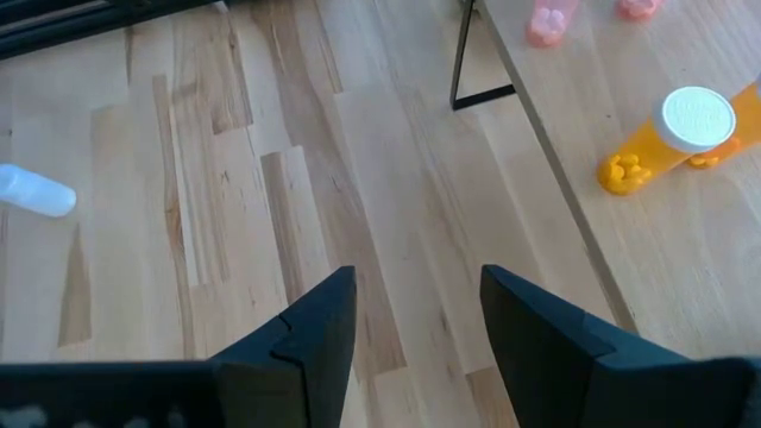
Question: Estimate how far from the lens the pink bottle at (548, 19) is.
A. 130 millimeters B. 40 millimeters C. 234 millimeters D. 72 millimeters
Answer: C

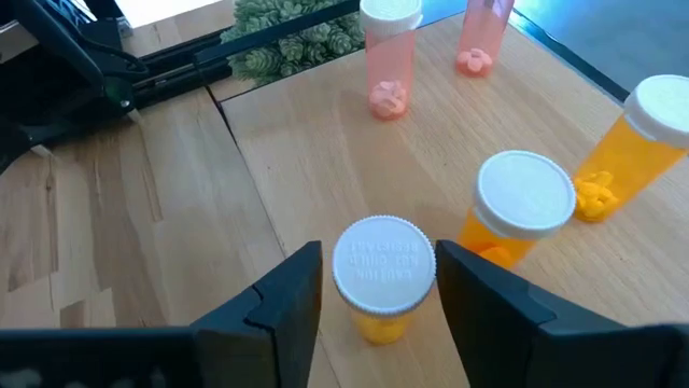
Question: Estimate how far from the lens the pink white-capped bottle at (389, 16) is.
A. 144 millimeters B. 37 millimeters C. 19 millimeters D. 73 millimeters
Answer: A

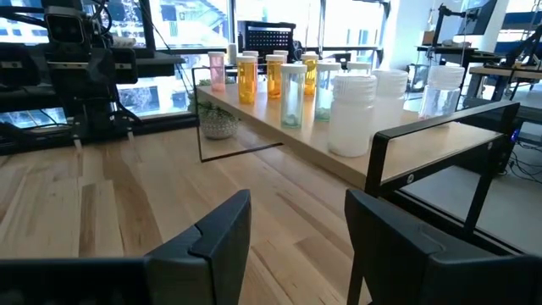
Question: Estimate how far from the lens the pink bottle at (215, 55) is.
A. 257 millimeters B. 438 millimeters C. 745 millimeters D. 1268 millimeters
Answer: B

